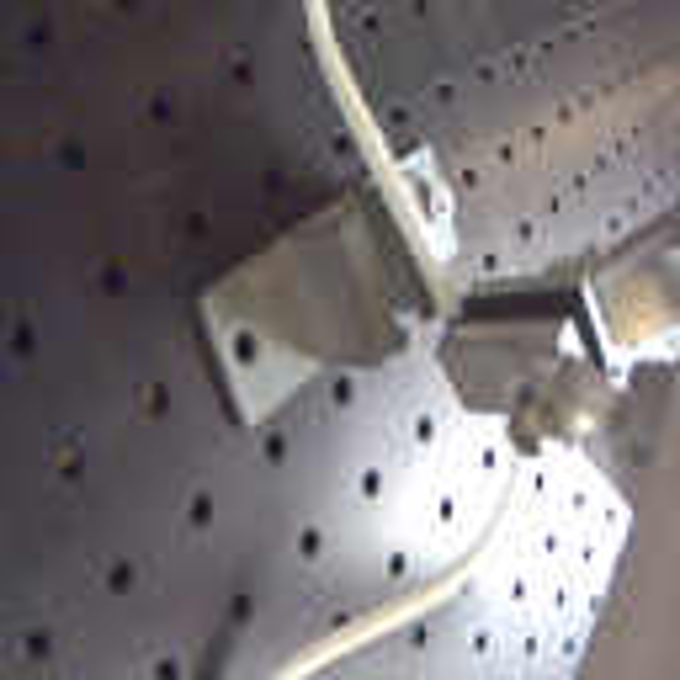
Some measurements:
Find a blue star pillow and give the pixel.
Not in view
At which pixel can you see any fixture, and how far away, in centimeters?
(321, 278), 13.9 centimetres
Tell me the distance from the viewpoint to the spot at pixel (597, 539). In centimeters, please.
25.2 centimetres
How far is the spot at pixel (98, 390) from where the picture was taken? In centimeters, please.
12.3 centimetres
